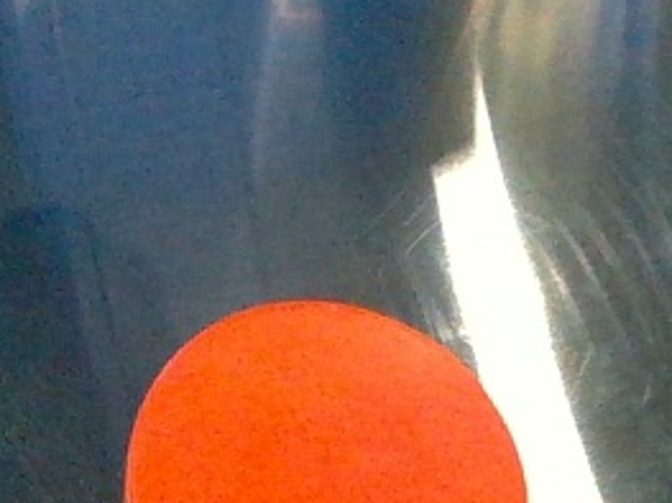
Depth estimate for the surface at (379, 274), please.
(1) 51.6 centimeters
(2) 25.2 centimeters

2

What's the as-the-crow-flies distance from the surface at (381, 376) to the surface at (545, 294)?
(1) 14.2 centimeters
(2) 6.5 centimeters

1

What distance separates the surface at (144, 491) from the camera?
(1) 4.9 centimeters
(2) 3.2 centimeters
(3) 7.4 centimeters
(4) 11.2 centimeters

4

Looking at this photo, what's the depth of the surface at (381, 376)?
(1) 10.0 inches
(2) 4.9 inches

2

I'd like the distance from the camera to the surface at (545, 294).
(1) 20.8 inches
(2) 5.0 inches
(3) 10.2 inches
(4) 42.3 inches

3

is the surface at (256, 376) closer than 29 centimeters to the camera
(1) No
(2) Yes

2

